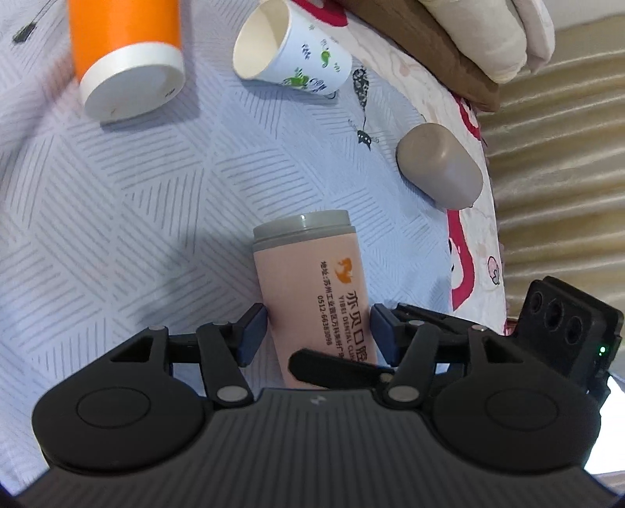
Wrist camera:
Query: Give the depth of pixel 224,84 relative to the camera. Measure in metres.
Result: I'd estimate 0.185 metres.
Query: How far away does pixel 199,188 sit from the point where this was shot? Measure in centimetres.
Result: Estimated at 16.6 centimetres.
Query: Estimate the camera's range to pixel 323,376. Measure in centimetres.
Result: That's 13.1 centimetres.
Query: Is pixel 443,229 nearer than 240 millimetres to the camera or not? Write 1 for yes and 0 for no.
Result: 0
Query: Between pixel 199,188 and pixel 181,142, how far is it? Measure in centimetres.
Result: It comes to 3.2 centimetres.
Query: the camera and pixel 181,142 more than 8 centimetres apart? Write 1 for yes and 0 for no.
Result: 1
